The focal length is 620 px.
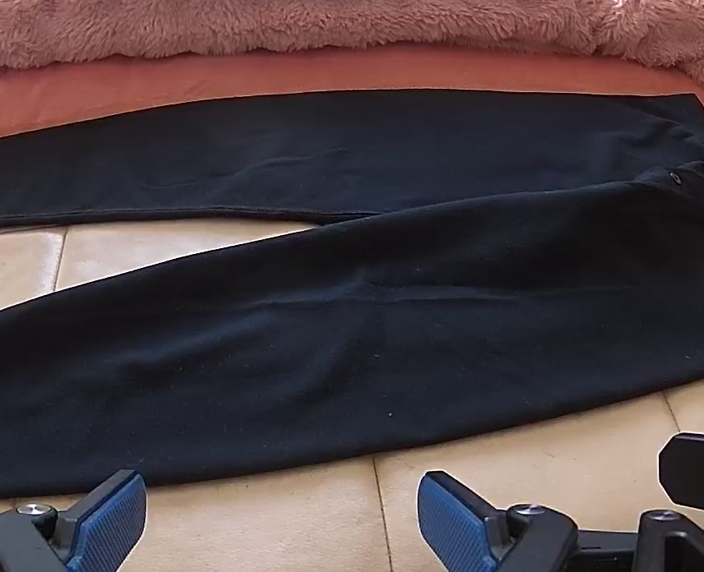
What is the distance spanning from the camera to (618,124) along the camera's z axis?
635 mm

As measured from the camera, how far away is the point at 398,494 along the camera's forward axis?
0.380m

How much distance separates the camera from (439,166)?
55.1 cm

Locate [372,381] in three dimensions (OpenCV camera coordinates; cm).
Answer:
(1.4, 6.6, 41.8)

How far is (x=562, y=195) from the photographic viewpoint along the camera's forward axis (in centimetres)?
50.8

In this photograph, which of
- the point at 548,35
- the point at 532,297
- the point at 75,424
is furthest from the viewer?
the point at 548,35

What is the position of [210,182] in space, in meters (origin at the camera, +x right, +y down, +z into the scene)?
(-0.117, -0.089, 0.501)

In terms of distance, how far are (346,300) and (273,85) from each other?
0.944 feet

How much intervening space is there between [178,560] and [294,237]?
0.806ft

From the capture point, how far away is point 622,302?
1.591ft

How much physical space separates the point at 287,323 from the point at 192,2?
381mm

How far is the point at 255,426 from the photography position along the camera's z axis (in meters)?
0.387

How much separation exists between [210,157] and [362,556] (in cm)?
35.5

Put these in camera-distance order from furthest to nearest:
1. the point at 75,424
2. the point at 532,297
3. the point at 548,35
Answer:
1. the point at 548,35
2. the point at 532,297
3. the point at 75,424

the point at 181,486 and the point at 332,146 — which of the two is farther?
the point at 332,146

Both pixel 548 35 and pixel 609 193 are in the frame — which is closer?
pixel 609 193

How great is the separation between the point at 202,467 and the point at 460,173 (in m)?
0.342

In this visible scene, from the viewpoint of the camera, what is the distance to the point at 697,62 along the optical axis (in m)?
0.724

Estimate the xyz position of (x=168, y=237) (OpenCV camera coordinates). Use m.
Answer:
(-0.143, -0.040, 0.463)

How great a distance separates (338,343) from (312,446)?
0.263ft

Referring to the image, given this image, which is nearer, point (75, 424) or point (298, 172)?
point (75, 424)

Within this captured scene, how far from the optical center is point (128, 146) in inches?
20.58

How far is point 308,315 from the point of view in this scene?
442 millimetres
